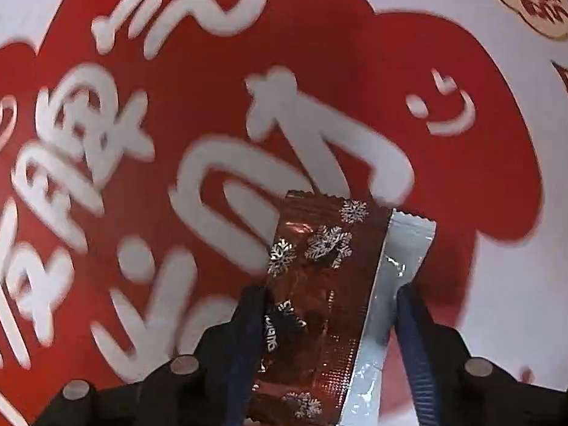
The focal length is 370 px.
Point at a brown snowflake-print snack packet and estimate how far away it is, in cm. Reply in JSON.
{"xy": [340, 255], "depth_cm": 11.8}
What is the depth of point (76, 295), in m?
0.127
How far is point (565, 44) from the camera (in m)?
0.146
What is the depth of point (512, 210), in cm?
13.2
